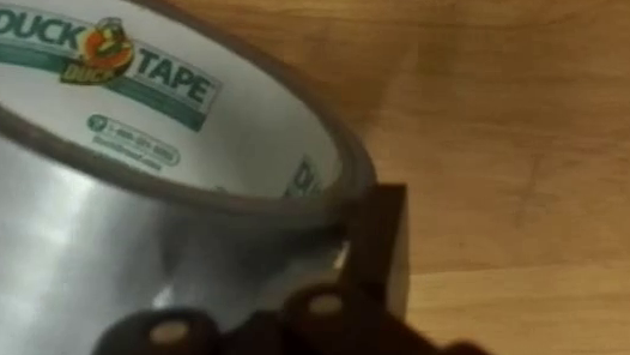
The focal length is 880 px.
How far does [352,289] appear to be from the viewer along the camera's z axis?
0.122 meters

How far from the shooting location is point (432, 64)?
207mm

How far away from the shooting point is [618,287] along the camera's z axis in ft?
0.742

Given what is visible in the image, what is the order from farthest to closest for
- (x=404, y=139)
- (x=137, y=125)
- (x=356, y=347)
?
1. (x=404, y=139)
2. (x=137, y=125)
3. (x=356, y=347)

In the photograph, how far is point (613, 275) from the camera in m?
0.225

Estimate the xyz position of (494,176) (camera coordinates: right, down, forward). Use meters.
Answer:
(0.045, 0.000, 0.217)

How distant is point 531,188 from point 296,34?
70 mm

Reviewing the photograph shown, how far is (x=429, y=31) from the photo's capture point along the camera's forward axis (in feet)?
0.669

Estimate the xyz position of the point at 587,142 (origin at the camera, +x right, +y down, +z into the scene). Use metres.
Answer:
(0.067, -0.008, 0.211)

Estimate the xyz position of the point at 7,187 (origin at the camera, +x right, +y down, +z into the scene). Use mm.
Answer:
(-40, 1, 128)

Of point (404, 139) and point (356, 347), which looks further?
point (404, 139)

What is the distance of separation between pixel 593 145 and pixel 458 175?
35 millimetres

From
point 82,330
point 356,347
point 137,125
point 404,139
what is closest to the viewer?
point 356,347

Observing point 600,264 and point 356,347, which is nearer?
point 356,347

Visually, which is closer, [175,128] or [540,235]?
[175,128]

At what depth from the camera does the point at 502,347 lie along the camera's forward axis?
236 mm

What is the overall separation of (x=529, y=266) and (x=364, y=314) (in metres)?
0.120

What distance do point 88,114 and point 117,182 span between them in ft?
0.207

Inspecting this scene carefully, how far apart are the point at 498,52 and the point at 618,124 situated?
0.036 meters

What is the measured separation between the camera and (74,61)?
0.188 metres

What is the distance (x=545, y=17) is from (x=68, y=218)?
0.120 metres

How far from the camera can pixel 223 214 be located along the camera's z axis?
0.445ft

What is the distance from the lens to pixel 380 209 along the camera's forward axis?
0.479ft
